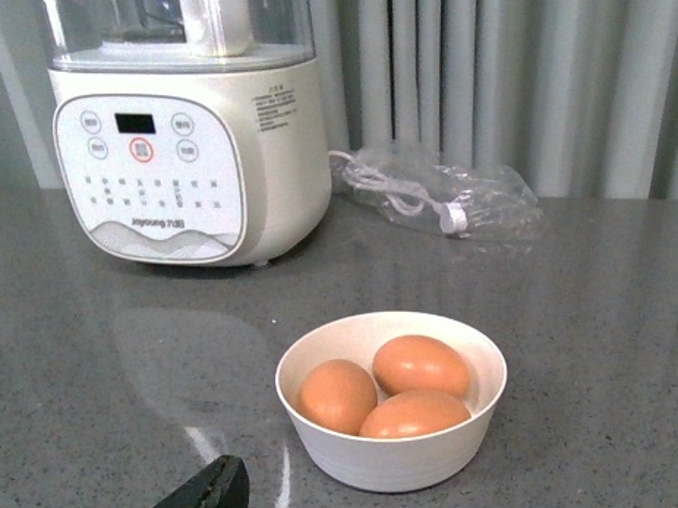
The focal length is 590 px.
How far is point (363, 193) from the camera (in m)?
0.675
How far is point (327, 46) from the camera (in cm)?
62.4
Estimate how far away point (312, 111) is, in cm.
51.2
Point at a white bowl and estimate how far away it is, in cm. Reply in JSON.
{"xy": [368, 464], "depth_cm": 26.9}
